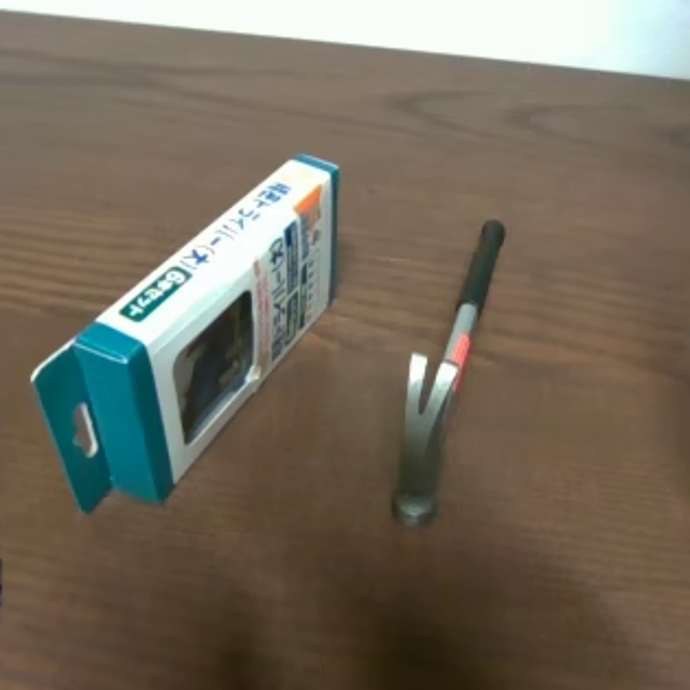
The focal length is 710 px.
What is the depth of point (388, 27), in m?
0.586
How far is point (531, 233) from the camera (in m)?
0.411
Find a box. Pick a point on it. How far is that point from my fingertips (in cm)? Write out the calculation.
Where the fingertips would meet: at (388, 549), depth ≈ 9.5 cm
Box: at (143, 386), depth ≈ 22.4 cm
Ahead = object depth − fingertip depth = 22.4 − 9.5 = 12.9 cm
Right of the fingertips ≈ -7.8 cm
Down from the fingertips ≈ -0.6 cm
Straight-line distance = √(ahead² + right² + down²) = √(12.9² + (-7.8)² + (-0.6)²) = 15.1 cm
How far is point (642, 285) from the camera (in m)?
0.380
